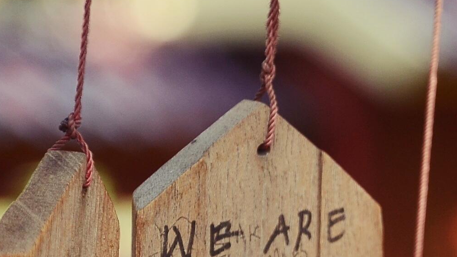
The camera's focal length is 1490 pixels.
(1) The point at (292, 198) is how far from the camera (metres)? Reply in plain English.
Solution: About 0.380 m.
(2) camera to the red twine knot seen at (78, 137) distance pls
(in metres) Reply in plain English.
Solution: 0.362 m or so.
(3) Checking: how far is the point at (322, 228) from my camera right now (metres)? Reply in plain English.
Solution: About 0.386 m from the camera.
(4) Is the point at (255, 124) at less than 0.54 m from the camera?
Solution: Yes.
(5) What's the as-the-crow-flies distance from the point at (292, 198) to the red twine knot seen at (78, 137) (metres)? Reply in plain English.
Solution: Just about 0.056 m.
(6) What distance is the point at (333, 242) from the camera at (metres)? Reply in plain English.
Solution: 0.388 m.
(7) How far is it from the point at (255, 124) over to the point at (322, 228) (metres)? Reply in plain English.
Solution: Approximately 0.033 m.
